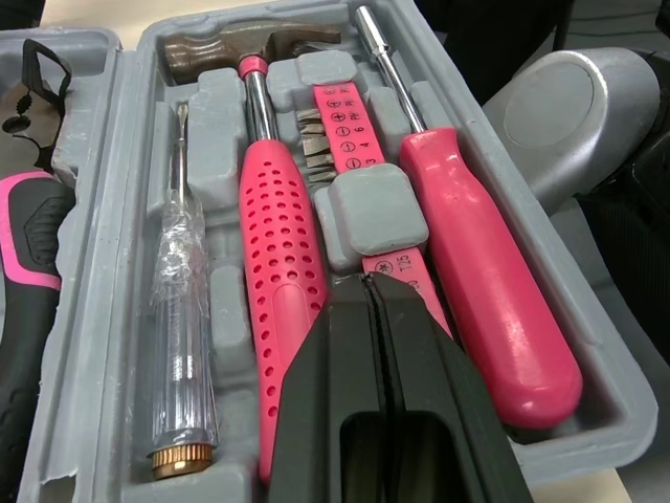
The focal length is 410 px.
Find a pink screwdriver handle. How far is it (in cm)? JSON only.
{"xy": [517, 348], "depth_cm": 9.0}
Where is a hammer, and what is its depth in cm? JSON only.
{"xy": [285, 272], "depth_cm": 10.8}
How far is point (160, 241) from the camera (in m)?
0.122
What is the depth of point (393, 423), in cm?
5.8
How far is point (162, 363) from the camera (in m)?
0.099
